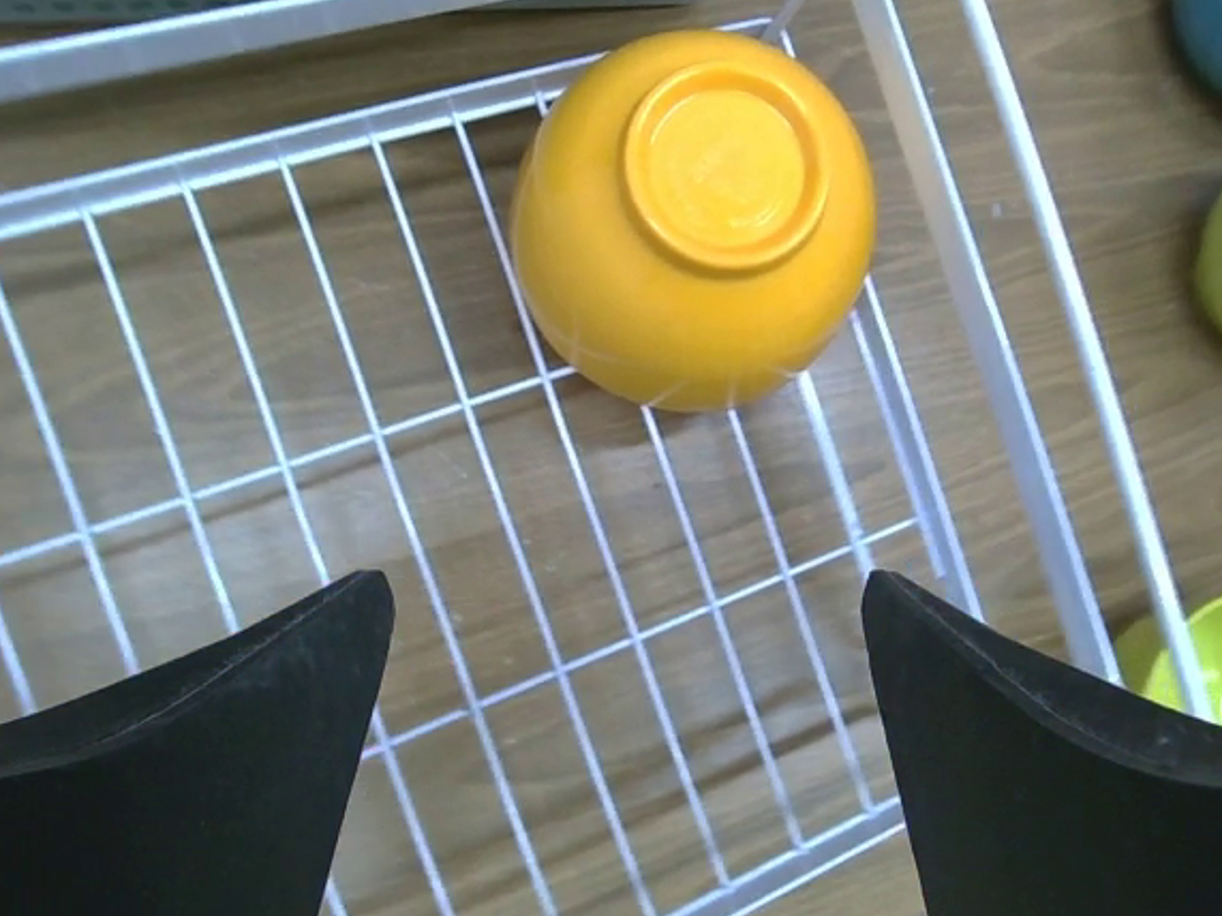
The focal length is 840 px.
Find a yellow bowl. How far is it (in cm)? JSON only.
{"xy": [694, 200], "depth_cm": 20.9}
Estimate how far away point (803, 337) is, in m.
0.234
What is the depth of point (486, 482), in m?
0.294
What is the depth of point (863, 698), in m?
0.326
